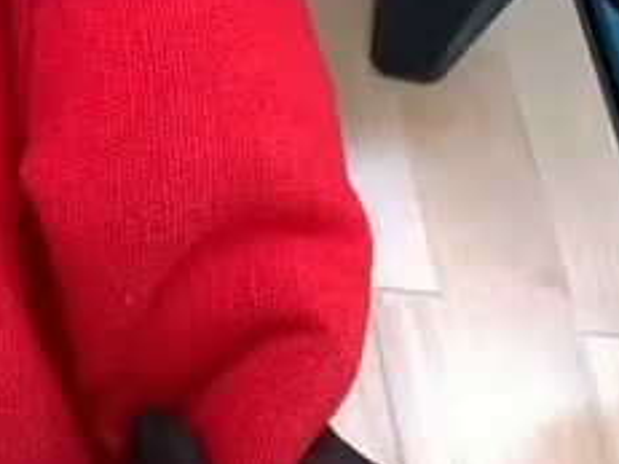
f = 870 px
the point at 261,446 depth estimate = 8.8cm
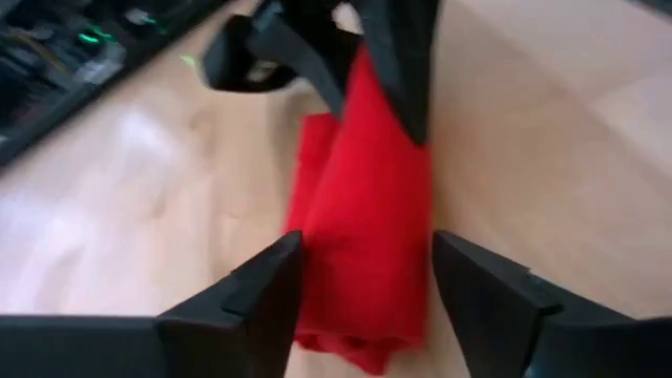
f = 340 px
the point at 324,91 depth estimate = 15.8cm
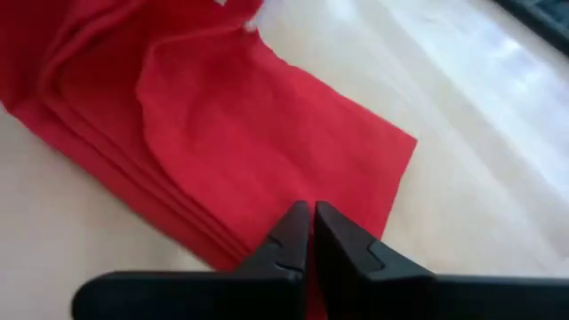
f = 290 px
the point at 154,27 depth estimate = 15.6cm
